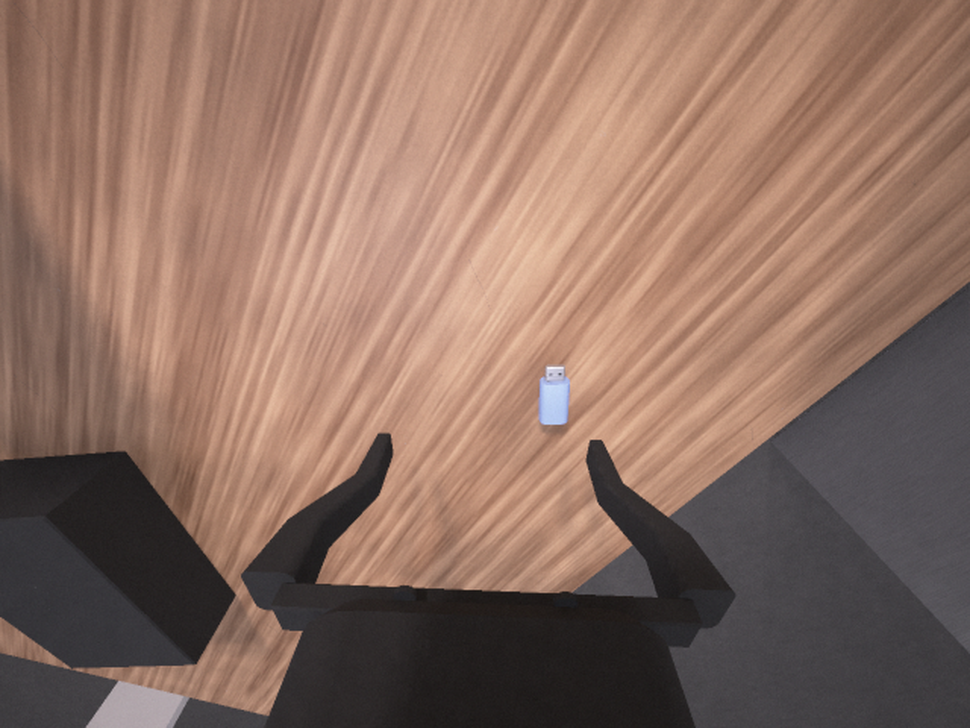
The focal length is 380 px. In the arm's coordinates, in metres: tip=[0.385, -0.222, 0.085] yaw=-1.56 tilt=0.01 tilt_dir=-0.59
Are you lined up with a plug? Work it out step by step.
Plug: at (553, 396)
Where the gripper would land: (490, 390)
Gap right in the picture ~ 0.027 m
Gap up in the picture ~ 0.004 m
Picture right, in the arm's axes = (cos(yaw), sin(yaw)) = (cos(-1.56), sin(-1.56)) = (0.011, -1.000)
Picture up, in the arm's axes = (-sin(yaw), cos(yaw)) = (1.000, 0.011)
Move = gap right * picture right + gap up * picture up = 0.027 * (0.011, -1.000) + 0.004 * (1.000, 0.011) = (0.004, -0.027) m
New position = tip + move = (0.385, -0.222) + (0.004, -0.027) = (0.389, -0.249) m
Distance to move = sqrt(0.004**2 + (-0.027)**2) = 0.027 m
Lined up (within 0.02 m)? 0.027 >= 0.02, so no
